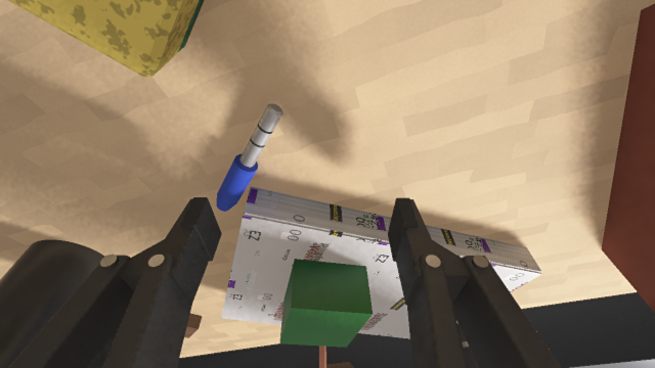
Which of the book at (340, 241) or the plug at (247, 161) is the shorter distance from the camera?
The plug

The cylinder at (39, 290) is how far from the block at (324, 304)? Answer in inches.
Around 5.8 inches

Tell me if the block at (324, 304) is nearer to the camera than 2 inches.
No

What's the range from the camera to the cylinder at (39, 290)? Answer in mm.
Around 144 millimetres

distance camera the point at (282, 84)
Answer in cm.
Around 10.2 centimetres

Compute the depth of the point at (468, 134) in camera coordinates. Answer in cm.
Around 11.8 centimetres

